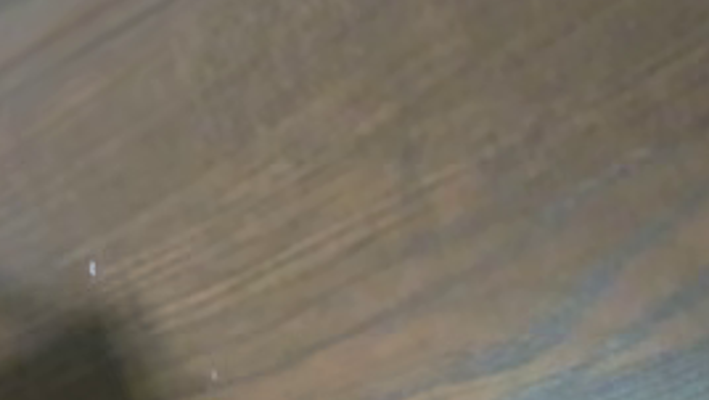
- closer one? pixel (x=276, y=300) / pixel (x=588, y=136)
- pixel (x=588, y=136)
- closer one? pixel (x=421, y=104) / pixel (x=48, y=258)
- pixel (x=421, y=104)
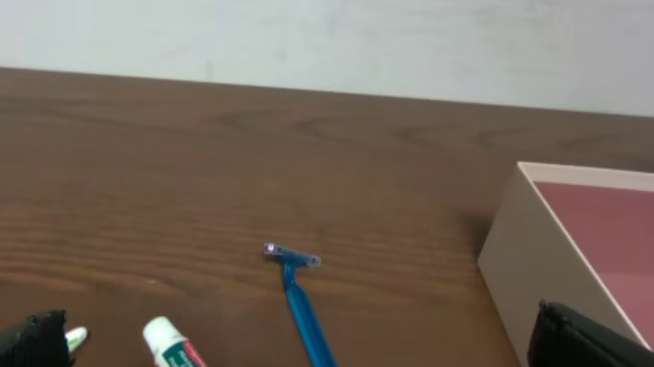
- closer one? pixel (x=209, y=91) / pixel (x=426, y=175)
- pixel (x=426, y=175)
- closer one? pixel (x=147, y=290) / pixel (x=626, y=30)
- pixel (x=147, y=290)
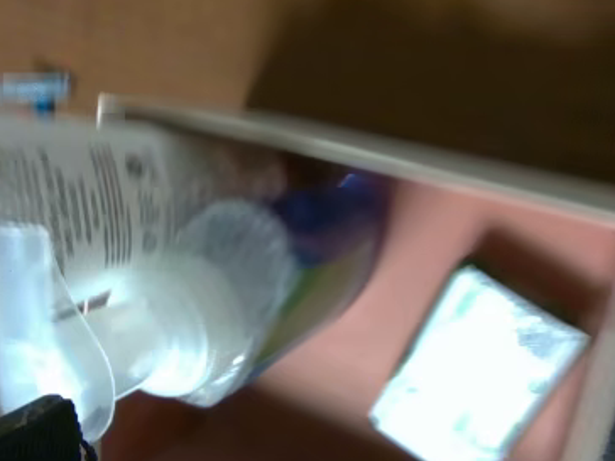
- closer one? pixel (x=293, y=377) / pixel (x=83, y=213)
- pixel (x=83, y=213)
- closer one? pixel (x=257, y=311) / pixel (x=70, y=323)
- pixel (x=70, y=323)
